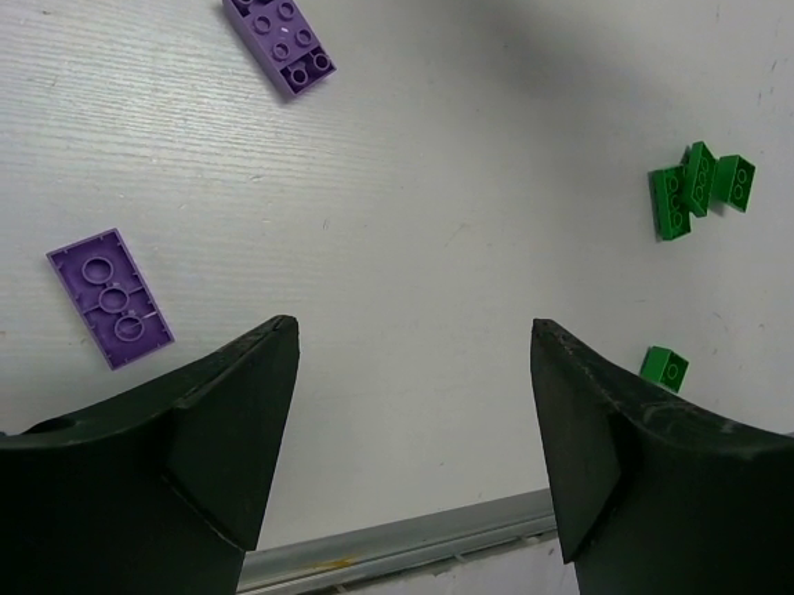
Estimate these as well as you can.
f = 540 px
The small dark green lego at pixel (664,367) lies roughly 399 millimetres from the fingertips.
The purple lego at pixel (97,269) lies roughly 195 millimetres from the fingertips.
